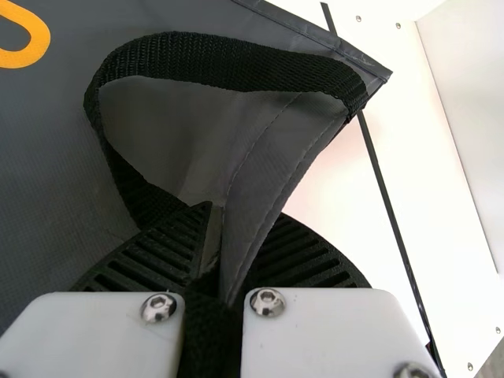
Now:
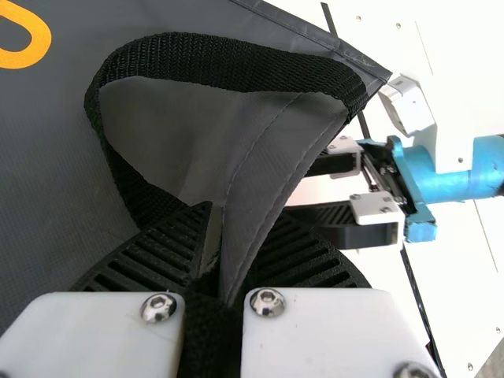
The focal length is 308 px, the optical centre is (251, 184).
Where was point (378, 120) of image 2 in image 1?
[378, 119]
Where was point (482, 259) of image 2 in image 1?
[482, 259]
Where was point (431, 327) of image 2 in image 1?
[430, 327]
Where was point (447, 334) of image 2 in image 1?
[447, 334]
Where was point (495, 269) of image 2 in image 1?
[495, 269]
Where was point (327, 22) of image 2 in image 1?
[326, 22]
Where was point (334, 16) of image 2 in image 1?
[333, 16]
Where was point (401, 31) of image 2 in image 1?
[400, 31]
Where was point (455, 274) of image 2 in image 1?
[455, 274]
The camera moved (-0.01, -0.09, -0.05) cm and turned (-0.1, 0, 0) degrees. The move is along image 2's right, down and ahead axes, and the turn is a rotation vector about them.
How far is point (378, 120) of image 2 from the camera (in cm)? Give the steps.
Same point in image 1: (378, 119)
Lens distortion: small
Without the rotation = (378, 119) rotated by (0.1, 0, 0) degrees = (378, 118)
Disparity in y = 118 − 120 = -2 px, too small to triangulate
Depth ≈ 53.7 cm
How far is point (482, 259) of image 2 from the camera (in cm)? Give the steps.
Same point in image 1: (482, 259)
Lens distortion: small
Without the rotation = (482, 259) rotated by (0.1, 0, 0) degrees = (482, 258)
Disparity in y = 258 − 259 = -1 px, too small to triangulate
Depth ≈ 63.5 cm
